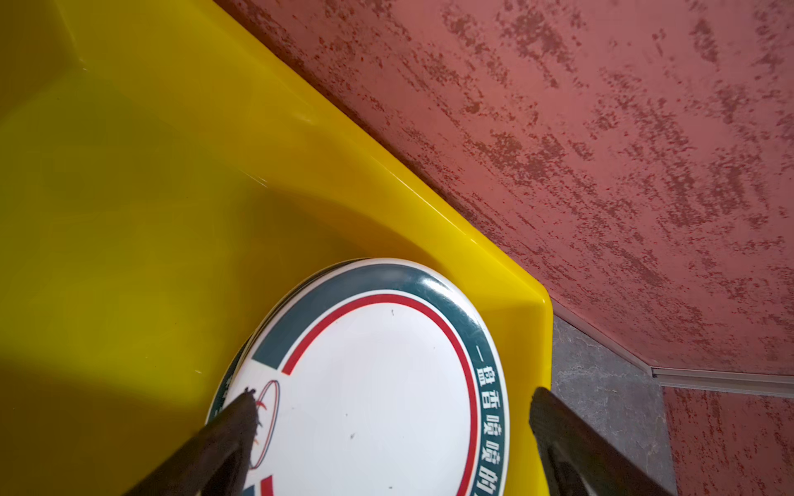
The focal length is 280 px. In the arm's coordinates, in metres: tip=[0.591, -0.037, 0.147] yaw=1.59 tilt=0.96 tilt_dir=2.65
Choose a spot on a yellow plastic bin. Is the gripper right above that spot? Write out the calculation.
Yellow plastic bin: pixel (172, 193)
Spot straight below the gripper: (317, 387)
Gap right in the image ~ -0.083 m
Gap up in the image ~ 0.105 m
Image right, in the arm's axes = (cos(yaw), sin(yaw)) = (cos(1.59), sin(1.59)) = (-0.019, 1.000)
Image up, in the arm's axes = (-sin(yaw), cos(yaw)) = (-1.000, -0.019)
Move = gap right * image right + gap up * image up = -0.083 * (-0.019, 1.000) + 0.105 * (-1.000, -0.019) = (-0.103, -0.085) m
Target = tip + move = (0.591, -0.037) + (-0.103, -0.085) = (0.488, -0.122) m
Length of the move = sqrt((-0.103)**2 + (-0.085)**2) = 0.134 m
Lined up (within 0.02 m)? 0.134 >= 0.02, so no
